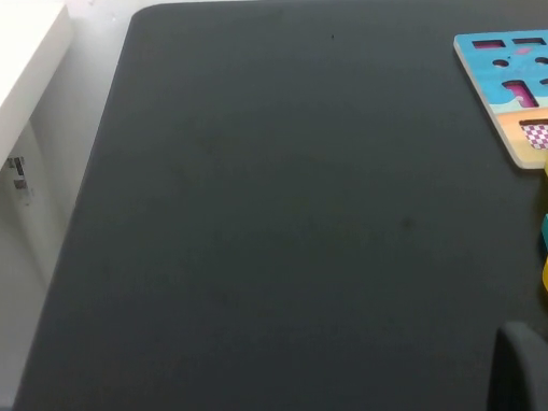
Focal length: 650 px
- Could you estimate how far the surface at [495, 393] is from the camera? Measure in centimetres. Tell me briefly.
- Measured from the camera, the surface at [495, 393] is 11.3 centimetres away.
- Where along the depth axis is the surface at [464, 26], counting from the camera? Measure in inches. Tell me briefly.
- In camera coordinates, the surface at [464, 26] has a depth of 22.7 inches.
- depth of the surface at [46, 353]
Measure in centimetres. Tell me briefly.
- The surface at [46, 353] lies at roughly 31.1 centimetres from the camera.
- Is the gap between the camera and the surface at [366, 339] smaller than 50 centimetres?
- yes
